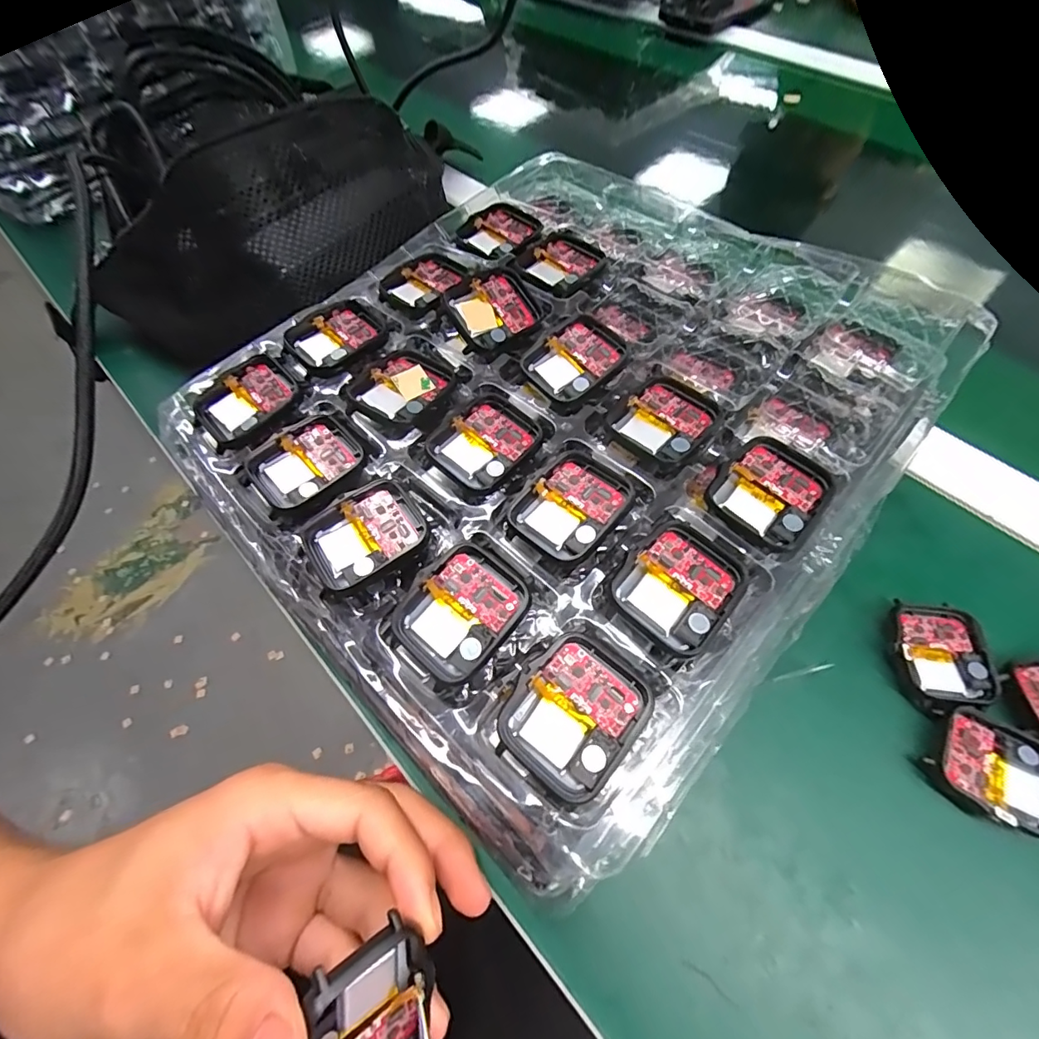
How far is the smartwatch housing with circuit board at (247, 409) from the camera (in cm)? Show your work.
Endpoints: (211, 437), (283, 369)
Physical size ≈ 4.5 cm
Apparent size = sqrt((283 - 211)^2 + (437 - 369)^2) = 99 px
Focal length ≈ 480 px
Depth = focal length * physical size / apparent size = 480 * 4.5 / 99 = 21.8 cm
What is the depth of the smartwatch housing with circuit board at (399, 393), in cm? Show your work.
Endpoints: (350, 387), (449, 386)
Physical size ≈ 4.5 cm
Apparent size = sqrt((449 - 350)^2 + (387 - 386)^2) = 99 px
Depth = focal length * physical size / apparent size = 480 * 4.5 / 99 = 21.8 cm
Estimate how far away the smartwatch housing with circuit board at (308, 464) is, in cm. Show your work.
Endpoints: (249, 506), (355, 433)
Physical size ≈ 5.4 cm
Apparent size = sqrt((355 - 249)^2 + (506 - 433)^2) = 129 px
Depth = focal length * physical size / apparent size = 480 * 5.4 / 129 = 20.1 cm
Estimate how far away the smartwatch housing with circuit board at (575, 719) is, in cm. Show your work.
Endpoints: (615, 659), (528, 772)
Physical size ≈ 4.5 cm
Apparent size = sqrt((615 - 528)^2 + (772 - 659)^2) = 143 px
Depth = focal length * physical size / apparent size = 480 * 4.5 / 143 = 15.1 cm
